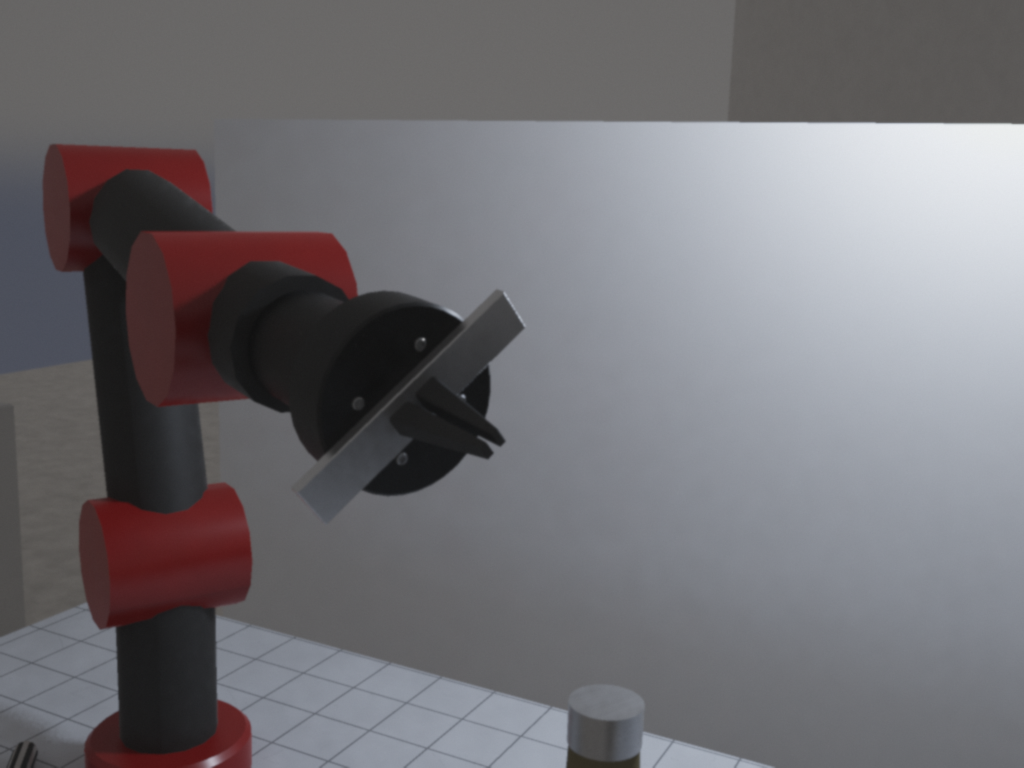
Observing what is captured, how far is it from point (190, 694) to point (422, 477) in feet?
1.306

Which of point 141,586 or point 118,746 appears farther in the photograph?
point 118,746

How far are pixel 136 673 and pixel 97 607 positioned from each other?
0.053 m

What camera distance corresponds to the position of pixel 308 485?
0.410m

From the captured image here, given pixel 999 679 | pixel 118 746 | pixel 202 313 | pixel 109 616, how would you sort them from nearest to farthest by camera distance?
pixel 202 313 < pixel 109 616 < pixel 118 746 < pixel 999 679

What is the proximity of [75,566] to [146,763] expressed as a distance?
2.395 metres

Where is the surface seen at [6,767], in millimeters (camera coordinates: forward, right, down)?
(773, -358, 271)

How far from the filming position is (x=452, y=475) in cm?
111.9

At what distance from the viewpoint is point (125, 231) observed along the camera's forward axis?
0.647 m

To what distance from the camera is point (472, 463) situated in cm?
110.5

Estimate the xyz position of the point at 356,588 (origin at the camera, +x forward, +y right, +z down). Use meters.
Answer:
(1.199, -0.171, 0.225)

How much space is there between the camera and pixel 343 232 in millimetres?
1136

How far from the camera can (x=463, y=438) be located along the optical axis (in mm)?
393

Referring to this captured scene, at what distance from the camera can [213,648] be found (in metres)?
0.769

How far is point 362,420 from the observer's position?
1.383 ft

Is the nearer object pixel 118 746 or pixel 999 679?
pixel 118 746

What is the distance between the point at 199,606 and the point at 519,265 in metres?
0.458

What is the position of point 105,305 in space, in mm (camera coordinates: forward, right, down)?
(737, -274, -53)

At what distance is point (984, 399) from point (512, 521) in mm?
455

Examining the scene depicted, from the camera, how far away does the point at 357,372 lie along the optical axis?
0.417m

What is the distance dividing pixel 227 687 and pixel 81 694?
0.117m

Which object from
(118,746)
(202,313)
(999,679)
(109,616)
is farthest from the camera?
(999,679)

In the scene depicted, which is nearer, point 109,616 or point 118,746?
point 109,616
